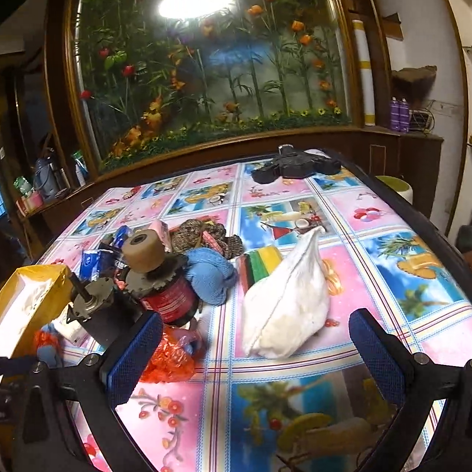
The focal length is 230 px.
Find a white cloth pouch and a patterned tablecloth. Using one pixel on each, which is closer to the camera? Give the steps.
White cloth pouch: pixel (290, 299), depth ~ 15.2 cm
Patterned tablecloth: pixel (400, 251), depth ~ 22.4 cm
Depths: 15.2 < 22.4
Closer: white cloth pouch
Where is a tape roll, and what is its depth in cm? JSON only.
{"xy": [142, 251], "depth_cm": 15.7}
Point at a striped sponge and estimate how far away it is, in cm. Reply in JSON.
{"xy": [260, 262], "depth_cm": 23.4}
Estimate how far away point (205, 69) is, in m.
1.00
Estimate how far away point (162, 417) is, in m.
0.13
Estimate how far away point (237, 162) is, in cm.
64.9
